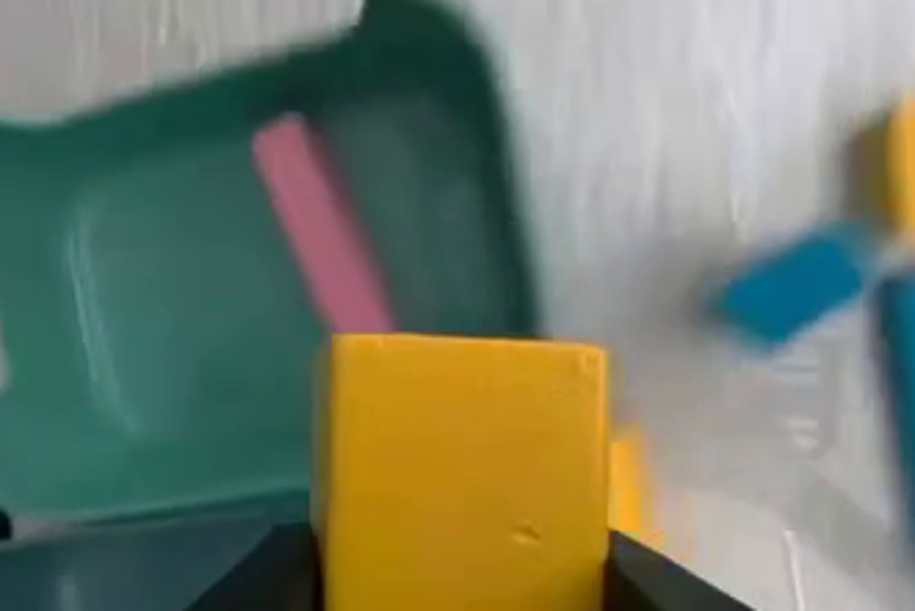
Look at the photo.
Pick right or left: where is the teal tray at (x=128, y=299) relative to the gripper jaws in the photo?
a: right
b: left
b
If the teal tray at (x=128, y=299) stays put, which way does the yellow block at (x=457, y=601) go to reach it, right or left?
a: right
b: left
b
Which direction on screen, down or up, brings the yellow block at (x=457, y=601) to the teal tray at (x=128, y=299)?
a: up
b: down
a
